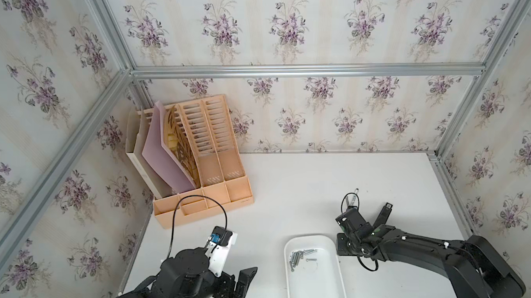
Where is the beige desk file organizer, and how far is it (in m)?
(202, 132), 1.112 m
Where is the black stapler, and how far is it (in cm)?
(387, 209), 101.2 cm
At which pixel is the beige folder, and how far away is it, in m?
(138, 122), 0.886 m
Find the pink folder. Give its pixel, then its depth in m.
(152, 148), 0.839 m
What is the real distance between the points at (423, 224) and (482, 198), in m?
0.239
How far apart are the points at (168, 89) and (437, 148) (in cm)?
113.3
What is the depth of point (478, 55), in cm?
95.7
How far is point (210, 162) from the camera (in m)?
1.185
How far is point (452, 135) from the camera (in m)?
1.182
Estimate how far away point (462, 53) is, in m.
0.953
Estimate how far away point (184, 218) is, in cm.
97.2
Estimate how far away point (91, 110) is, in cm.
78.9
